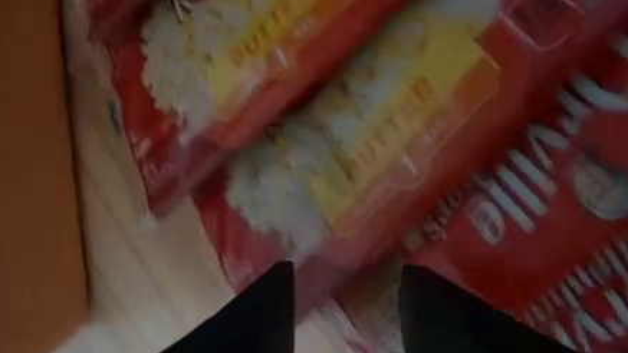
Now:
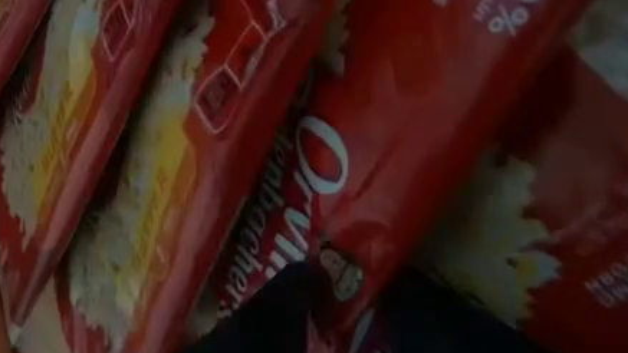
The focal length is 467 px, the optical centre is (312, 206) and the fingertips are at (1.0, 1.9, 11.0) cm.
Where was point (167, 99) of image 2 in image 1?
[447, 11]
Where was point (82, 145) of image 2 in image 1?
[323, 45]
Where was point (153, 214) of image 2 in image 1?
[397, 123]
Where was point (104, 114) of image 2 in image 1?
[367, 16]
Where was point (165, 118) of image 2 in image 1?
[439, 29]
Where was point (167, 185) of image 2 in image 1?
[436, 95]
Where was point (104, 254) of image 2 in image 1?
[292, 159]
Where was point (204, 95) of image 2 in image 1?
[519, 10]
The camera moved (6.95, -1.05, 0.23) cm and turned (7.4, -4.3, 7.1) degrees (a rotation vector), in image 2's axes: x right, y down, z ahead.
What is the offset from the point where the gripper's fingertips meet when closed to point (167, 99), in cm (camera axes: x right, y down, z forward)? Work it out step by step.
In image 1: (447, 11)
Lens distortion: small
Corrected for the turn = (447, 11) rotated by (-7.4, 4.3, -7.1) degrees = (457, 58)
Parallax in x = 457 - 167 = 290 px
Pixels from centre = 457 - 312 = 145 px
Depth = (focal length × move right - pixels from centre × move ahead) / parallax = (467 × 6.95 - 145 × 0.23) / 290 = (3245.65 - 33.35) / 290 = 3212.3 / 290 = 11.1 cm
Right of the camera = (x - centre x) × depth / focal length = (167 - 312) × 11.1 / 467 = -3.4 cm
Down from the camera = (y - centre y) × depth / focal length = (99 - 206) × 11.1 / 467 = -2.5 cm
Offset = (right, down, depth) - fingertips = (-3.4, -2.5, 11.1) - (1.0, 1.9, 11.0) = (-4.4, -4.4, 0.1) cm
Would closing now pinch that exact spot? no
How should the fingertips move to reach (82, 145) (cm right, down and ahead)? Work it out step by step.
In image 1: (323, 45)
Lens distortion: small
Corrected for the turn = (323, 45) rotated by (-7.4, 4.3, -7.1) degrees = (341, 107)
Parallax in x = 341 - 82 = 259 px
Pixels from centre = 341 - 312 = 29 px
Depth = (focal length × move right - pixels from centre × move ahead) / parallax = (467 × 6.95 - 29 × 0.23) / 259 = (3245.65 - 6.67) / 259 = 3238.98 / 259 = 12.5 cm
Right of the camera = (x - centre x) × depth / focal length = (82 - 312) × 12.5 / 467 = -6.2 cm
Down from the camera = (y - centre y) × depth / focal length = (145 - 206) × 12.5 / 467 = -1.6 cm
Offset = (right, down, depth) - fingertips = (-6.2, -1.6, 12.5) - (1.0, 1.9, 11.0) = (-7.2, -3.5, 1.5) cm
Would closing now pinch that exact spot? no
